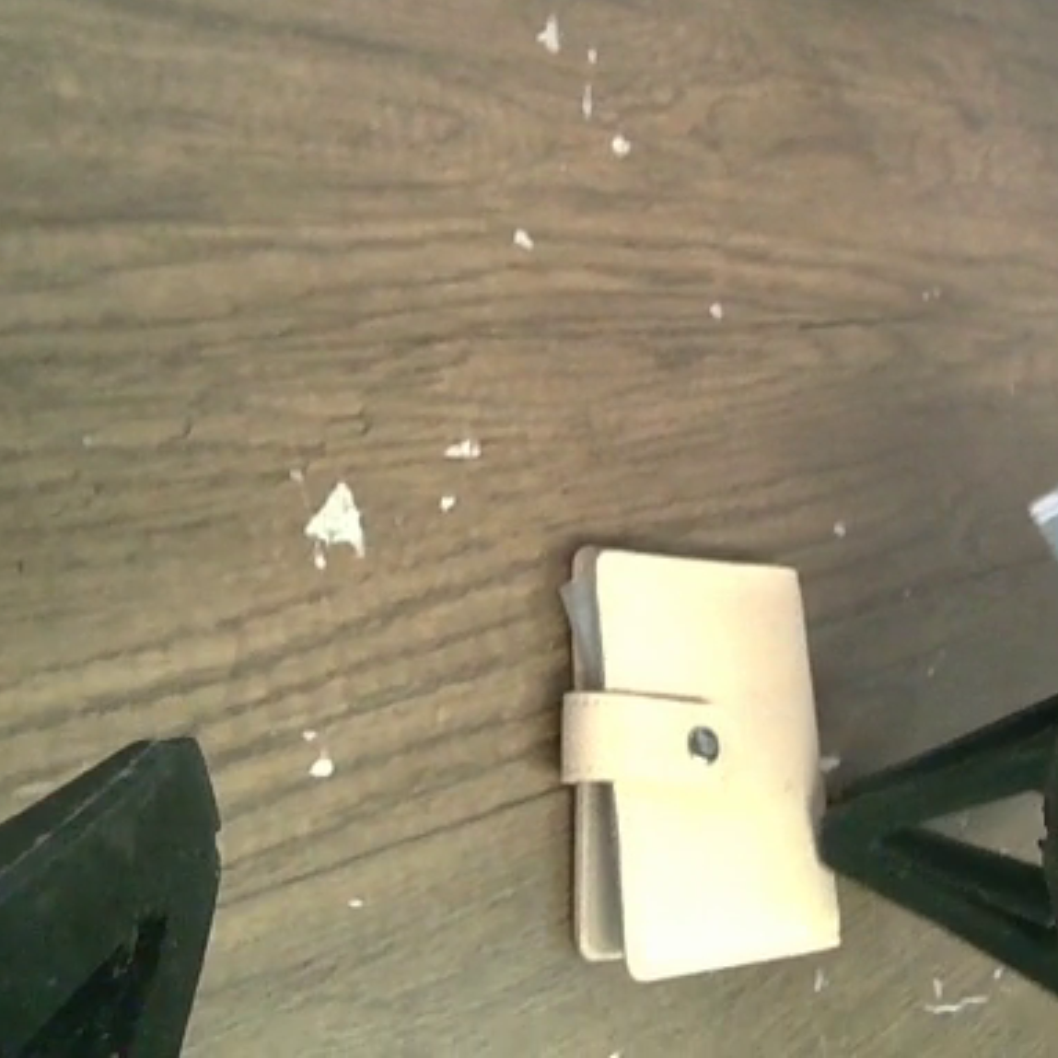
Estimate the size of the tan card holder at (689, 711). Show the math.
Real span ~ 10.3 cm
Edge pixels: (675, 559), (711, 966)
Span in pixels = sqrt((711 - 675)**2 + (966 - 559)**2) = 409 px
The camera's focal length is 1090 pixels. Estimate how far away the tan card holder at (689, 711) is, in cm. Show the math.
Depth = focal length * real span / span in pixels = 1090 * 10.3 / 409 = 27.4 cm
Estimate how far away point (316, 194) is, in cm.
29.9
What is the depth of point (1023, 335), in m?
0.481
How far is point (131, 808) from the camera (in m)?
0.080
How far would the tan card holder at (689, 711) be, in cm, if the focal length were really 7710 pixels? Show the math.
Depth = focal length * real span / span in pixels = 7710 * 10.3 / 409 = 194.2 cm
